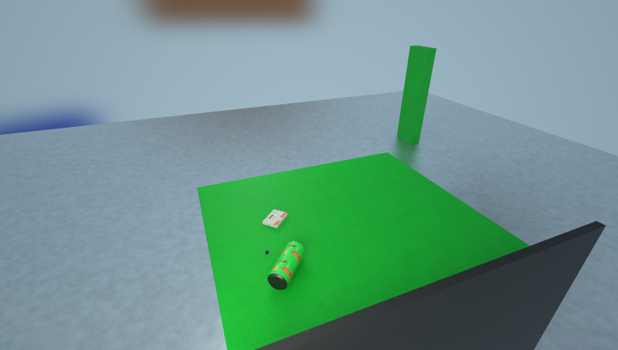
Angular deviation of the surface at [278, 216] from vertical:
89°
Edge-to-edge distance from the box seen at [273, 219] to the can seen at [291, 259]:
12.0 cm
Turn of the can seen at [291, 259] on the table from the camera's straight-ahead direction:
19°
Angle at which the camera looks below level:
29°
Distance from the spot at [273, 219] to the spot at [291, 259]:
23.8 cm
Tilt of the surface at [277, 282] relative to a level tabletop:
90°
